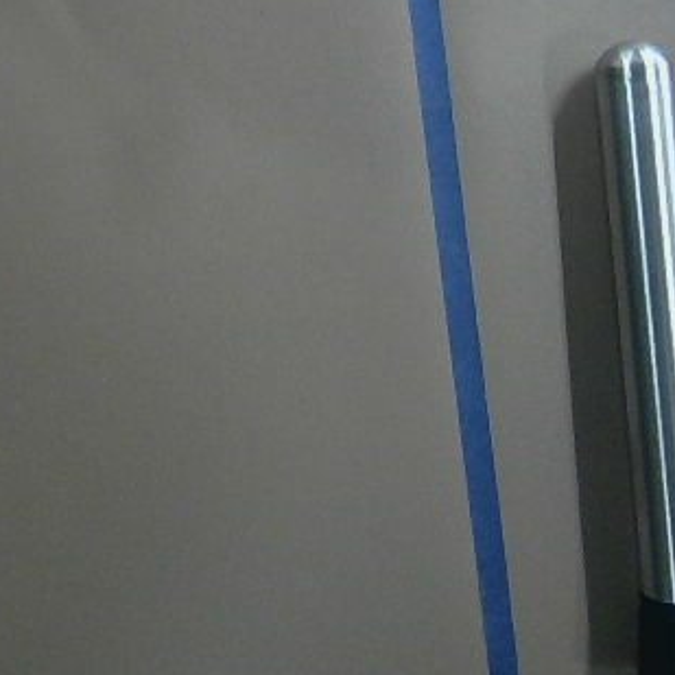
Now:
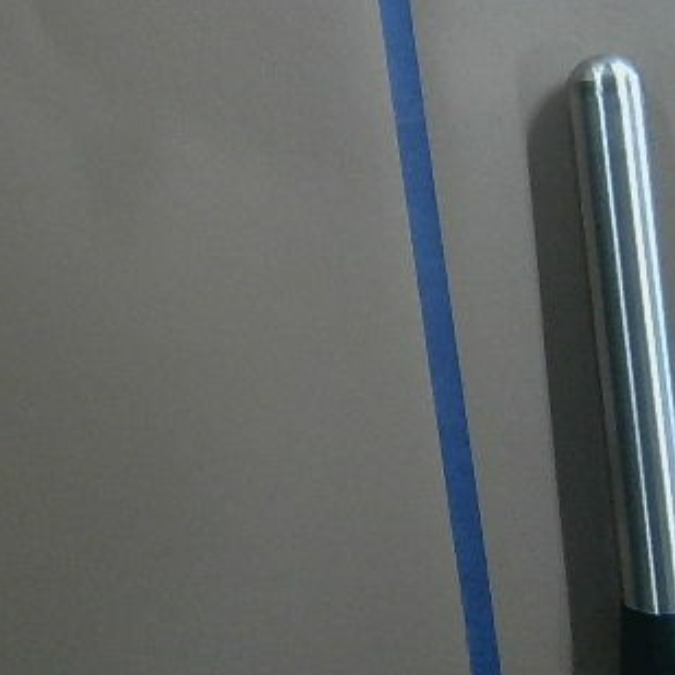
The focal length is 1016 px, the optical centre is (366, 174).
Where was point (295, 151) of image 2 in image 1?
[320, 134]
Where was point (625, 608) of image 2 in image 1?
[644, 597]
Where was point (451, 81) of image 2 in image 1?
[477, 66]
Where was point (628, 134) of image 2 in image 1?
[655, 121]
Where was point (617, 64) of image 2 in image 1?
[645, 51]
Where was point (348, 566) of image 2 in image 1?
[366, 551]
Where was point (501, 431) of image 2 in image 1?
[522, 417]
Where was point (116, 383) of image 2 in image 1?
[137, 363]
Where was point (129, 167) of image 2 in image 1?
[154, 146]
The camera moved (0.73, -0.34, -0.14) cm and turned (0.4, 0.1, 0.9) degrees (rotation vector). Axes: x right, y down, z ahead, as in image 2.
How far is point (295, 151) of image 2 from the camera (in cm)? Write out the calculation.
Same point in image 1: (320, 134)
Lens distortion: small
Without the rotation = (320, 134) rotated by (-0.4, -0.1, -0.9) degrees = (318, 142)
Shift in x = 318 - 295 = 23 px
Pixels from centre = 318 - 366 = -48 px
Depth = (focal length * move right - pixels from centre * move ahead) / shift = (1016 * 0.73 - (-48) * (-0.14)) / 23 = (741.68 - 6.72) / 23 = 734.96 / 23 = 32.0 cm
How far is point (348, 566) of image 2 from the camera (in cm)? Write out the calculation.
Same point in image 1: (366, 551)
Lens distortion: small
Without the rotation = (366, 551) rotated by (-0.4, -0.1, -0.9) degrees = (370, 559)
Shift in x = 370 - 348 = 22 px
Pixels from centre = 370 - 366 = 4 px
Depth = (focal length * move right - pixels from centre * move ahead) / shift = (1016 * 0.73 - 4 * (-0.14)) / 22 = (741.68 - (-0.56)) / 22 = 742.24 / 22 = 33.7 cm
